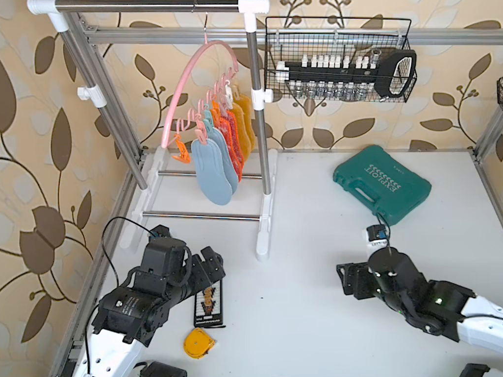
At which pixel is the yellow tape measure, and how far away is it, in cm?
(197, 344), 82.4 cm
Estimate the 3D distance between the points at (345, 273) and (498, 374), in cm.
31.1
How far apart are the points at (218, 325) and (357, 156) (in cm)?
65.5
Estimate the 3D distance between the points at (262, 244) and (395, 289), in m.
0.435
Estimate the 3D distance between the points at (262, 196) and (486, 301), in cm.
64.8
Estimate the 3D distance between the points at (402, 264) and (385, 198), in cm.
48.3
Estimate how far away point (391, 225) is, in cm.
102.8
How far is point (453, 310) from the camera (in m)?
0.563
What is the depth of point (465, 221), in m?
1.049
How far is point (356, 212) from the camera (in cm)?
106.9
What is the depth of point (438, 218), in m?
1.061
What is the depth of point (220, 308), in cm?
88.0
